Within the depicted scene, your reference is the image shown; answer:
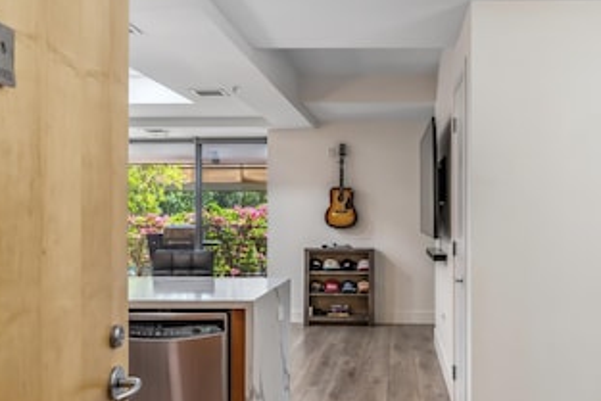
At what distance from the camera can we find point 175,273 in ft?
15.4

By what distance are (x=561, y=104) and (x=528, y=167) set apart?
37cm

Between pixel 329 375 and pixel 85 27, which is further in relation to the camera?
pixel 329 375

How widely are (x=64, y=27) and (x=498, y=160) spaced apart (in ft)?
7.53

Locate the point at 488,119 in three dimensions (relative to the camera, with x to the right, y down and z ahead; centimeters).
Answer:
(98, -41, 296)

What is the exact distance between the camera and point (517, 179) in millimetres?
2927

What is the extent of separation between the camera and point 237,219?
7.91 m

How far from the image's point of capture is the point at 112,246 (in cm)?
135

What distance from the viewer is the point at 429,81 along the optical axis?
5731 mm

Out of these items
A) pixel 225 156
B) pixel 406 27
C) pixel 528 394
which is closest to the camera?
pixel 528 394

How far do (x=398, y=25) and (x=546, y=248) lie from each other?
5.13 feet

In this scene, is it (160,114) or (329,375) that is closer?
(329,375)

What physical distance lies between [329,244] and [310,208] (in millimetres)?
488

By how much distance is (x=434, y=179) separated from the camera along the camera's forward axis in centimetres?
430

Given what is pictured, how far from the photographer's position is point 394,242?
6817mm

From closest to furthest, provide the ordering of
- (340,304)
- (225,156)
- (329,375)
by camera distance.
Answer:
(329,375)
(340,304)
(225,156)

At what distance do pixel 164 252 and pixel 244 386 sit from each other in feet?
7.49

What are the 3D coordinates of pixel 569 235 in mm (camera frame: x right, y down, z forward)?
(1384, 178, 2880)

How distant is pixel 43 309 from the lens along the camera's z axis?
1096 millimetres

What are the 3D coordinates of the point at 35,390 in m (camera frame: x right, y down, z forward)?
(-0.44, 0.32, 1.06)

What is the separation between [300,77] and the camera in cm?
586

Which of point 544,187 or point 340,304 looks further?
point 340,304

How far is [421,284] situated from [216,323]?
4396 millimetres
